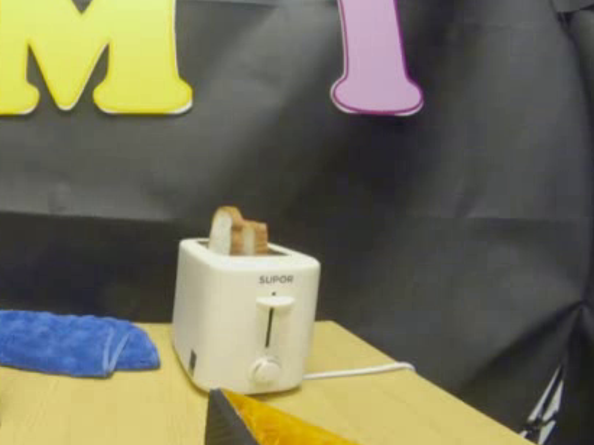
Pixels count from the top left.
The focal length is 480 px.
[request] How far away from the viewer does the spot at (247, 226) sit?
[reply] The camera is 52.6 cm from the spot at (247, 226).
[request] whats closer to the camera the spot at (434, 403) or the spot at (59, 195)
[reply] The spot at (434, 403).
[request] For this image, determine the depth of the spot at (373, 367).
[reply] Its depth is about 56.6 cm.
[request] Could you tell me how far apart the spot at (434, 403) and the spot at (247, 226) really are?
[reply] Looks like 32.1 cm.
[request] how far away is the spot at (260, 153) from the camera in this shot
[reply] Approximately 65.4 cm.
